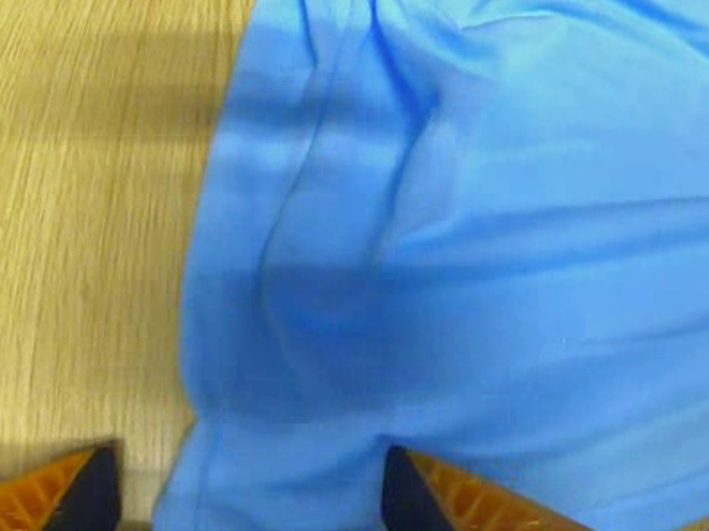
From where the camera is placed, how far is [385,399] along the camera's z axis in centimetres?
16.6

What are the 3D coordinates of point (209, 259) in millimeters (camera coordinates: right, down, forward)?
(-44, -2, 172)

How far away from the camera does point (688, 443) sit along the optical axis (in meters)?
0.18

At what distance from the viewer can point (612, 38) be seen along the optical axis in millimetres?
234

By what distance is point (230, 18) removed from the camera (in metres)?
0.21

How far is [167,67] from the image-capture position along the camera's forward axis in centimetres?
19.5

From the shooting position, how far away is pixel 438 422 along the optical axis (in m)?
0.17

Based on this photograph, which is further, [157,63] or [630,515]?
[157,63]

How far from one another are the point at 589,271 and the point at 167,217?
145mm

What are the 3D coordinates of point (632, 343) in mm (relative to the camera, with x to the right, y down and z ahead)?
(100, 33, 187)

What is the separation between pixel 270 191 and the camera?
0.18m

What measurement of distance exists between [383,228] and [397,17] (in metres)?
0.10

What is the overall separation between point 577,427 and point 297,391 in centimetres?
9.2

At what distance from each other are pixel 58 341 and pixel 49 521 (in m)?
0.07

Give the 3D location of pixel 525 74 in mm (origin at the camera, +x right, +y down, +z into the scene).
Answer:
(72, -85, 215)

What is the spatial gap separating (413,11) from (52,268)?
17.8 centimetres

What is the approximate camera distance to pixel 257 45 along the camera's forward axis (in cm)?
20.2

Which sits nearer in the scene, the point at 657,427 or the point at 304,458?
the point at 304,458

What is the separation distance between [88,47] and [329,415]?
0.18 meters

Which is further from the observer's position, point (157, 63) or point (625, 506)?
point (157, 63)

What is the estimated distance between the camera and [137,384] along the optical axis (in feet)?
0.52
